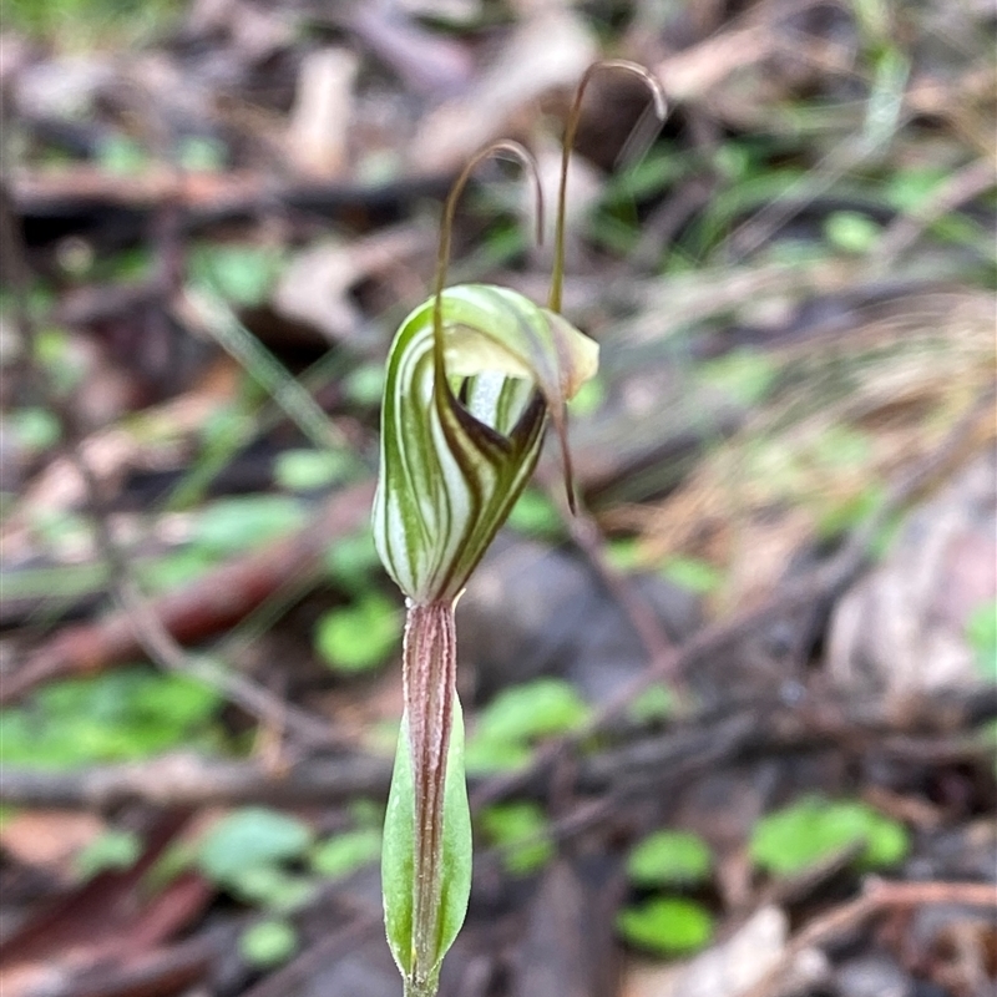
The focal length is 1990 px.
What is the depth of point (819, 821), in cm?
18.6
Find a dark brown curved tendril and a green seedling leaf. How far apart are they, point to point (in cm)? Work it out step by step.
Dark brown curved tendril: pixel (567, 156), depth ≈ 10.5 cm
Green seedling leaf: pixel (825, 836), depth ≈ 18.4 cm
Gap across the image ≈ 5.6 cm
Depth gap = 18.4 - 10.5 = 7.9 cm
Straight-line distance = √(gap across the image² + depth gap²) = √(5.6² + 7.9²) = 9.7 cm
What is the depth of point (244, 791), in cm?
20.2
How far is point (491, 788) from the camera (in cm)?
19.9
